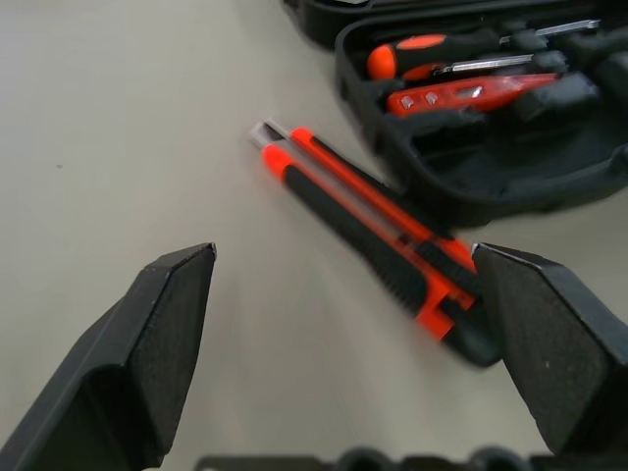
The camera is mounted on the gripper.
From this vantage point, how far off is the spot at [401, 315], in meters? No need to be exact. 0.15 meters
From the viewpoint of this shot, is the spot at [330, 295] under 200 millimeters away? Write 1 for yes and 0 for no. 1
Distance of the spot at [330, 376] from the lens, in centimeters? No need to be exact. 13 centimeters
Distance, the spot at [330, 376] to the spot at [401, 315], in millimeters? 36 millimeters
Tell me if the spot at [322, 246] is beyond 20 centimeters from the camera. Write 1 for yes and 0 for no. 0
